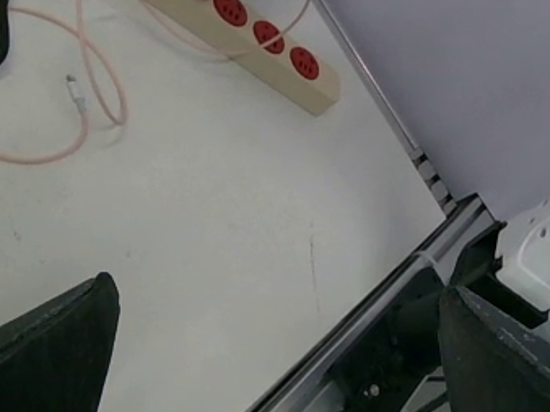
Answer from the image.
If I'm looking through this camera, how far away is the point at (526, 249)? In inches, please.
Around 17.7 inches.

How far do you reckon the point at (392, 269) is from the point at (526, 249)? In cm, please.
Around 19.5 centimeters.

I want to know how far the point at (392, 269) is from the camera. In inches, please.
Around 24.8 inches.

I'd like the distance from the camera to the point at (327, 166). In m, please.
Around 0.631 meters.

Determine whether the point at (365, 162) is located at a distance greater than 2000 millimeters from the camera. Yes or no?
No.

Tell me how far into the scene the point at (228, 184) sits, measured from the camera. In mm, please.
Around 533 millimeters.

